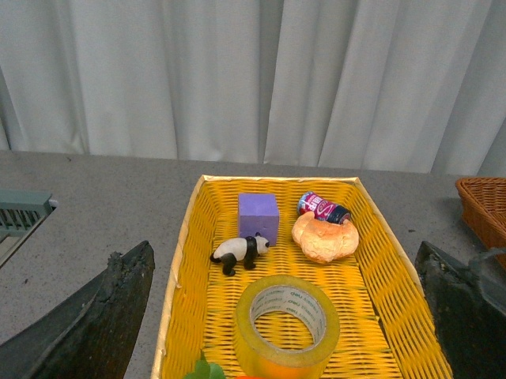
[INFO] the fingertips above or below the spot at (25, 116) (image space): below
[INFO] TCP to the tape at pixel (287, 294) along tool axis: 184 millimeters
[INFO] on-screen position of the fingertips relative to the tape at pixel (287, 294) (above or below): above
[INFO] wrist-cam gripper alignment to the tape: right by 31 millimeters / down by 221 millimeters
